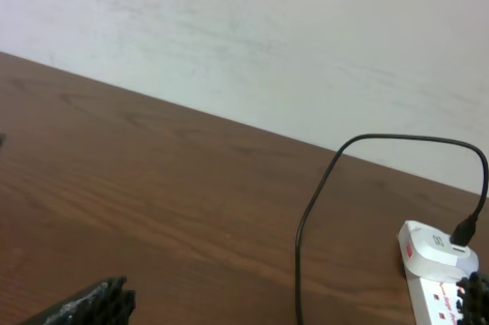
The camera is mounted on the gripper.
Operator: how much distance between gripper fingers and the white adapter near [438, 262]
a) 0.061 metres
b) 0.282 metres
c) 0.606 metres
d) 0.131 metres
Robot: b
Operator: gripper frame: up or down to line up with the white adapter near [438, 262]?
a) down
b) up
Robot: a
